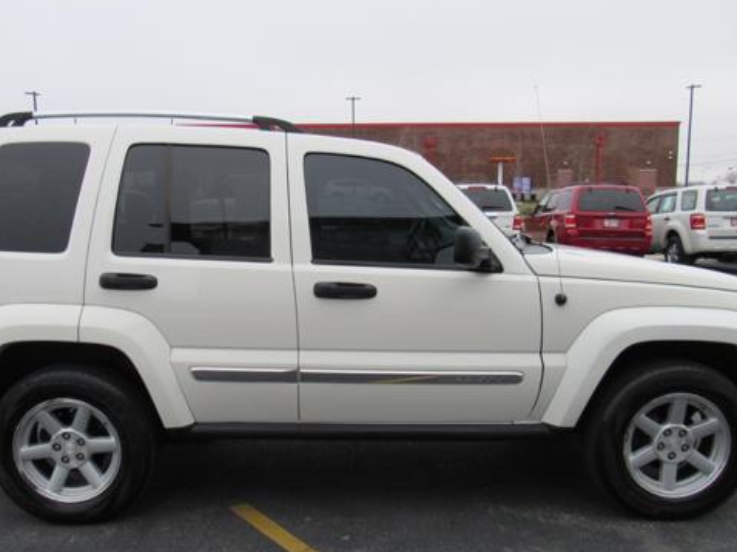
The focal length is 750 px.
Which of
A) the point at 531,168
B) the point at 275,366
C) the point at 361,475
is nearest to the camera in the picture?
the point at 275,366

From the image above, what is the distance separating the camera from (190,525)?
3664mm

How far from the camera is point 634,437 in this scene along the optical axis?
383cm

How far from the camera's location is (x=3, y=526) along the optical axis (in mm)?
3635

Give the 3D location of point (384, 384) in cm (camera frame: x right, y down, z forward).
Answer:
(8, 52, 359)

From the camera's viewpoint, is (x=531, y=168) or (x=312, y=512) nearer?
(x=312, y=512)

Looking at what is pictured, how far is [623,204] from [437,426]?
12.2 m

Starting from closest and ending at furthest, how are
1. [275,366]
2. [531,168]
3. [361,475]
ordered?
1. [275,366]
2. [361,475]
3. [531,168]

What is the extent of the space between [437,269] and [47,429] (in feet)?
6.78

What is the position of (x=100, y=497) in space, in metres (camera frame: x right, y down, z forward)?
(-1.32, 1.09, 3.61)

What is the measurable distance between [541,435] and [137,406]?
2002 mm

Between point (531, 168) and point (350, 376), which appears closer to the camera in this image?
point (350, 376)

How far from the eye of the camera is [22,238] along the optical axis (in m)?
3.56

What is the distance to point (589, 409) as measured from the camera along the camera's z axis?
3835mm

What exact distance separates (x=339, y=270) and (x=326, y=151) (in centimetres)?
61

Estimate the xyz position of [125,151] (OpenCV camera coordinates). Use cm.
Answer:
(-118, -60, 364)

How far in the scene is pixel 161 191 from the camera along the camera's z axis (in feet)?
11.9

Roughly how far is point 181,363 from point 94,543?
3.10ft

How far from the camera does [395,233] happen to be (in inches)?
145

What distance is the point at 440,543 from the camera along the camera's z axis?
3.51 meters

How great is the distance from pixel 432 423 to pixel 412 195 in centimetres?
113

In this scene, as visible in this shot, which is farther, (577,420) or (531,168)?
(531,168)

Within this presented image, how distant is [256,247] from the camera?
3.60m
